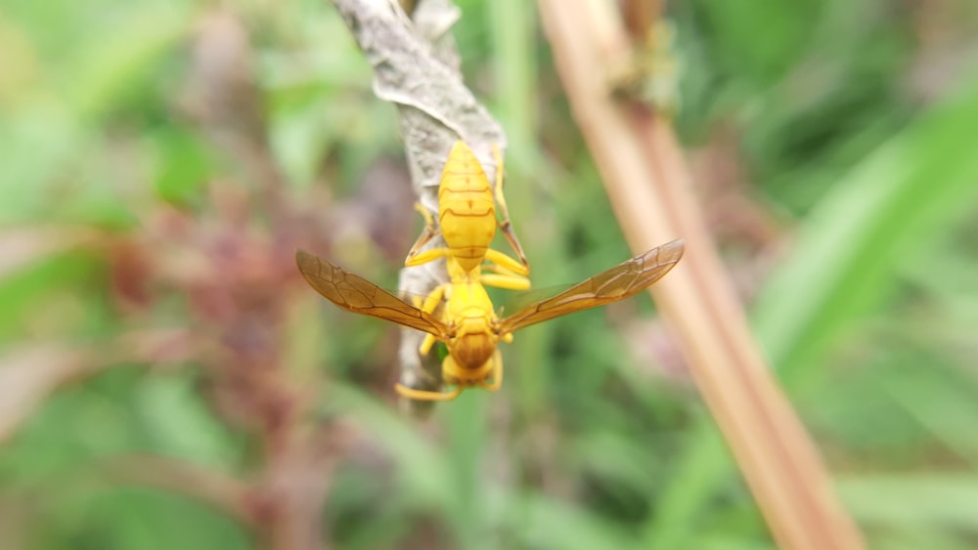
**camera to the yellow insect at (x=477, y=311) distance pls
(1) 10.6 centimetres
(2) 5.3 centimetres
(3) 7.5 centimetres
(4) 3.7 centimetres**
(3) 7.5 centimetres

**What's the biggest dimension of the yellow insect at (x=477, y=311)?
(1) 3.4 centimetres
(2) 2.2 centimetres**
(2) 2.2 centimetres

